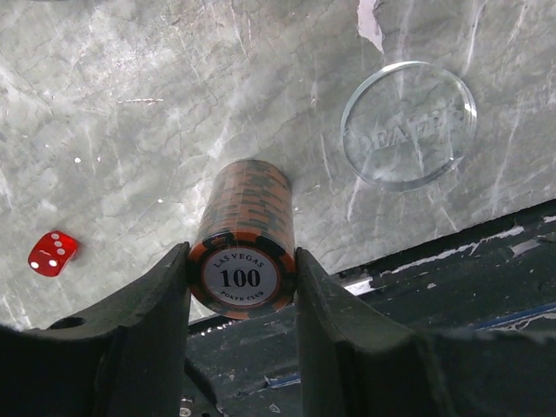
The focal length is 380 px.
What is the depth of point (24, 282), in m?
0.226
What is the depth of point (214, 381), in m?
0.261
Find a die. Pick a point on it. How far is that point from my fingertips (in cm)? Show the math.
Where the fingertips would meet: at (246, 255), depth ≈ 14.9 cm
Die: at (55, 249), depth ≈ 19.7 cm
Forward = object depth - fingertip depth = 19.7 - 14.9 = 4.8 cm
Right of the fingertips ≈ -10.3 cm
Down from the fingertips ≈ 0.3 cm
Straight-line distance = √(forward² + right² + down²) = √(4.8² + (-10.3)² + 0.3²) = 11.4 cm
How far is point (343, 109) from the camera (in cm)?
16.8
